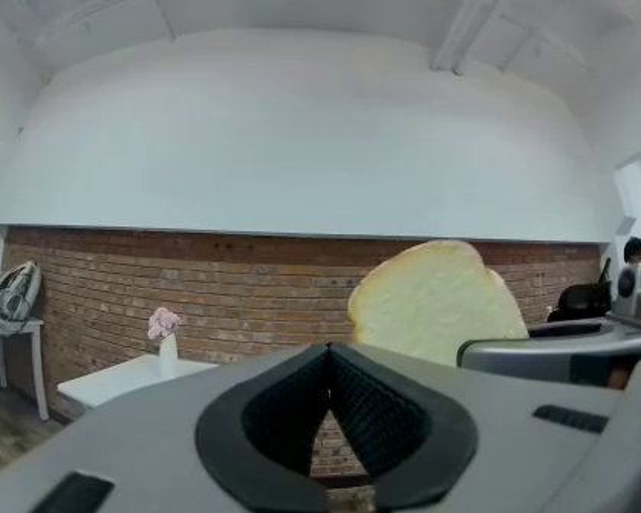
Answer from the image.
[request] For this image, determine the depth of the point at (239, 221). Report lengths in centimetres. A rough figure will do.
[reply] Approx. 108 centimetres.
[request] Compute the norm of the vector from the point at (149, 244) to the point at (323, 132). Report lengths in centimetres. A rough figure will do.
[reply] Approx. 119 centimetres.
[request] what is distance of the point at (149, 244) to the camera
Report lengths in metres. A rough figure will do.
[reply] Approx. 1.17 metres.
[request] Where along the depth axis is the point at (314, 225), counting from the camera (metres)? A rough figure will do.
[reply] Approx. 1.10 metres.
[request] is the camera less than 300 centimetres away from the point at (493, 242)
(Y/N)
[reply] Y.
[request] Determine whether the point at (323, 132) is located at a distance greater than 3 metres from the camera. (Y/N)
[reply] N.
